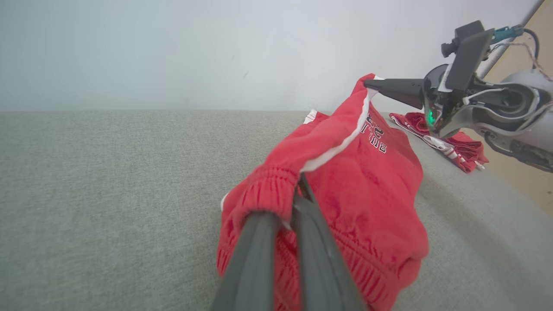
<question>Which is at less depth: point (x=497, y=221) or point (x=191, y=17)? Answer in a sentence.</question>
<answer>Point (x=497, y=221) is nearer.</answer>
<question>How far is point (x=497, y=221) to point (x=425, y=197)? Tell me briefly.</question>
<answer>About 136 millimetres, straight-line.</answer>
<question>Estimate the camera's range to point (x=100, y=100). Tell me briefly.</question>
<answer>Roughly 368 millimetres.</answer>
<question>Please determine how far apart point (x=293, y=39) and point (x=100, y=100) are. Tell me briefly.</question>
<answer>roughly 413 millimetres</answer>
